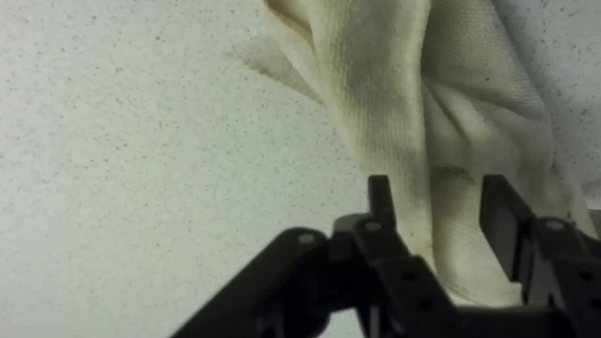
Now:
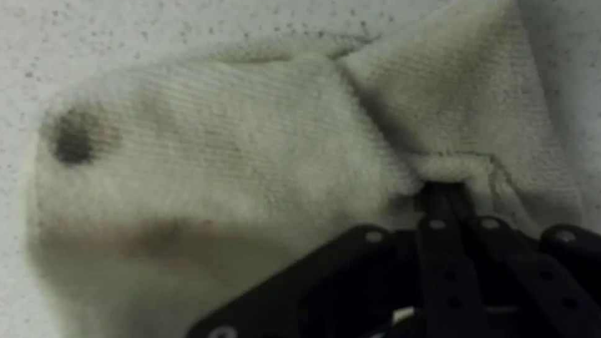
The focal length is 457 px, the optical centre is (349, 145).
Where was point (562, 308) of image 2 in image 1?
on the gripper
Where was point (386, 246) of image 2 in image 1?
on the gripper
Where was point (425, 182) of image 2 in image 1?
moved
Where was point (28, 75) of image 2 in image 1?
[156, 35]
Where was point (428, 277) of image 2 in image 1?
on the gripper
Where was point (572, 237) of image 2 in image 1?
on the gripper
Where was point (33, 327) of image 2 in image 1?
[149, 208]
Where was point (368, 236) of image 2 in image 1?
on the gripper
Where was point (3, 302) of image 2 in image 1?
[130, 190]
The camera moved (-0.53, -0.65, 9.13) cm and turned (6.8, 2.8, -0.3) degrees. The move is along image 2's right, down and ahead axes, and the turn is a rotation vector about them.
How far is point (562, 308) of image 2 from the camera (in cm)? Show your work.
In image 1: it moves with the camera, so can't triangulate
Depth by eye ≈ 8.8 cm
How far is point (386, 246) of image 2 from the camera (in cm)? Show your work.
In image 1: it moves with the camera, so can't triangulate
Depth by eye ≈ 11.8 cm
